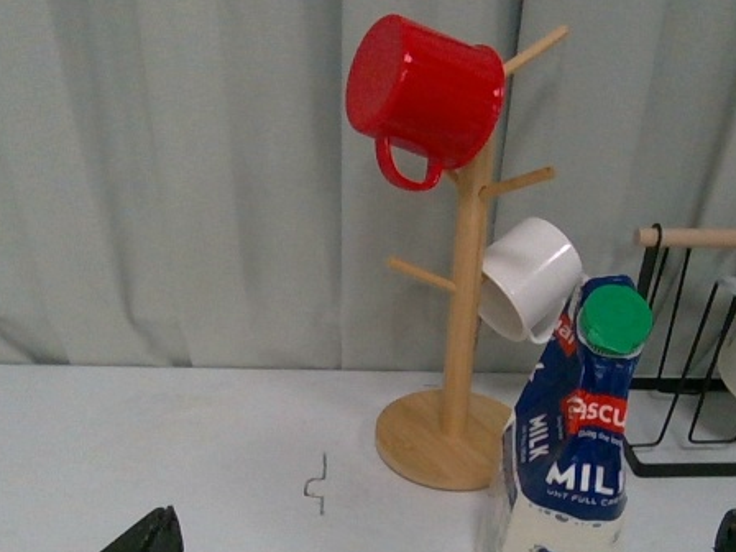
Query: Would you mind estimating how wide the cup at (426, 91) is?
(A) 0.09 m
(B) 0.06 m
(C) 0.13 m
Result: A
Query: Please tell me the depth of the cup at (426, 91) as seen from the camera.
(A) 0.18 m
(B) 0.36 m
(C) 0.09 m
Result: B
